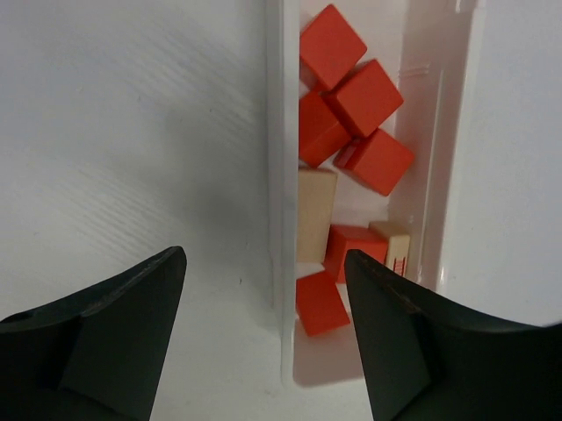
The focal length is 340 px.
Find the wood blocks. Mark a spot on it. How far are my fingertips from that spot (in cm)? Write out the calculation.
Where the fingertips would meet: at (264, 255), depth ≈ 14.9 cm
Wood blocks: at (363, 96), depth ≈ 19.3 cm
Forward = object depth - fingertip depth = 19.3 - 14.9 = 4.4 cm
Right of the fingertips ≈ 5.4 cm
Down from the fingertips ≈ -8.4 cm
Total distance = sqrt(forward^2 + right^2 + down^2) = sqrt(4.4^2 + 5.4^2 + (-8.4)^2) = 10.9 cm
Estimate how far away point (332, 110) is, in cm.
20.4
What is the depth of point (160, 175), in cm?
21.1
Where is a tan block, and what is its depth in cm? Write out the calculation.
Position in the image: (316, 215)
Opposite edges: (313, 262), (318, 168)
Apparent span = sqrt((318 - 313)^2 + (262 - 168)^2) = 94 px
Physical span ≈ 6.2 cm
Distance from the camera = focal length * physical span / apparent span = 340 * 6.2 / 94 = 22.4 cm
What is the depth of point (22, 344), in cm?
5.5
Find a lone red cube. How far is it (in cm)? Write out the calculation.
Position in the image: (321, 303)
Opposite edges: (308, 275), (329, 330)
Apparent span = sqrt((329 - 308)^2 + (330 - 275)^2) = 59 px
Physical span ≈ 4.0 cm
Distance from the camera = focal length * physical span / apparent span = 340 * 4.0 / 59 = 23.1 cm
